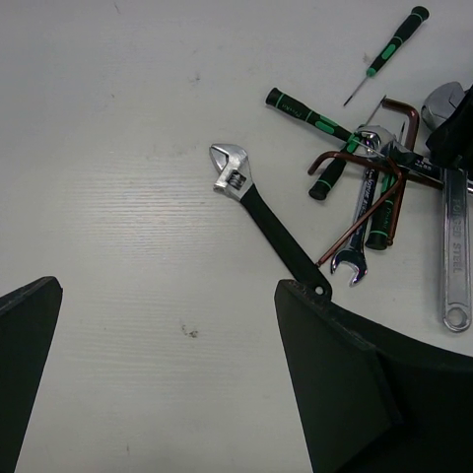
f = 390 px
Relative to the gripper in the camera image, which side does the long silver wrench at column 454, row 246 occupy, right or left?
Right
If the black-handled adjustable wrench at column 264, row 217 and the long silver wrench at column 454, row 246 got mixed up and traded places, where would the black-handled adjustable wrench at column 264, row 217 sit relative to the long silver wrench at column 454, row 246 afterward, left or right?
Right
